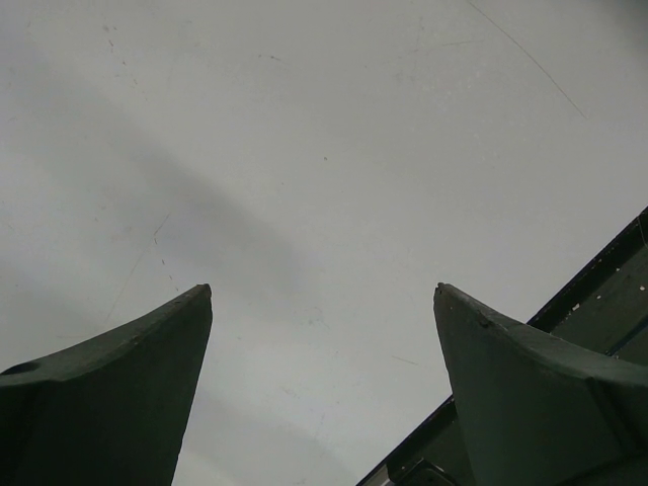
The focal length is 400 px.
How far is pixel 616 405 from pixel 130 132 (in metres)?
0.348

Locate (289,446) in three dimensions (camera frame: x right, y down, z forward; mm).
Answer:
(-41, 206, 396)

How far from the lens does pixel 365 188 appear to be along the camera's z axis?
325mm

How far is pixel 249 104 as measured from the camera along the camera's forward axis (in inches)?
12.12

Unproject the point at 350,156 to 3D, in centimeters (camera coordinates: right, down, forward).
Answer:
(1.8, -7.1, 31.8)

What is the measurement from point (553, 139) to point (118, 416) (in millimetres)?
344

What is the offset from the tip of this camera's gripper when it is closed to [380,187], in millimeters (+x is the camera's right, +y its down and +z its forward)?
(44, -64, 175)

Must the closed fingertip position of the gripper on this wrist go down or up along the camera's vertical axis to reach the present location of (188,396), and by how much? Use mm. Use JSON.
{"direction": "down", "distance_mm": 31}

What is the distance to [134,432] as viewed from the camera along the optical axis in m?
0.089

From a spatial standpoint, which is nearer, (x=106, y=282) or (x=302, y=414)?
(x=106, y=282)

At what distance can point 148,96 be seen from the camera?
0.307 meters

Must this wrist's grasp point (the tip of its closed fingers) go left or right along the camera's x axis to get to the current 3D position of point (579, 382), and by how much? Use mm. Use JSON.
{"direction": "right", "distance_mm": 43}

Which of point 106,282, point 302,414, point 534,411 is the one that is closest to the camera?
point 534,411

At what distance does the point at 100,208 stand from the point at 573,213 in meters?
0.403

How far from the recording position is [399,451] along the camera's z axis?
0.399 m

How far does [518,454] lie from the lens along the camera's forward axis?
0.279ft

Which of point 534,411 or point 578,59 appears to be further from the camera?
point 578,59

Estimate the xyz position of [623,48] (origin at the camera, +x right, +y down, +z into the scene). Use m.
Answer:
(0.223, -0.148, 0.294)

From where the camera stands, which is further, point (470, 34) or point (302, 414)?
point (302, 414)

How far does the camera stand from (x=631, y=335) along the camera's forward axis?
1.161 ft

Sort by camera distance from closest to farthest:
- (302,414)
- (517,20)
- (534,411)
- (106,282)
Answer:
1. (534,411)
2. (517,20)
3. (106,282)
4. (302,414)

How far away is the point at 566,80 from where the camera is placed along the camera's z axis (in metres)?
0.300

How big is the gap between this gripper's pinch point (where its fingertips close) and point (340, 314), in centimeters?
21.2

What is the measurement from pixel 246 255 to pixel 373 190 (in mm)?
122

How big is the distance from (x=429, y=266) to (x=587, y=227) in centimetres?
13.8

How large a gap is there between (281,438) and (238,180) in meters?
0.261

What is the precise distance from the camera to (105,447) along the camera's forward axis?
7.8cm
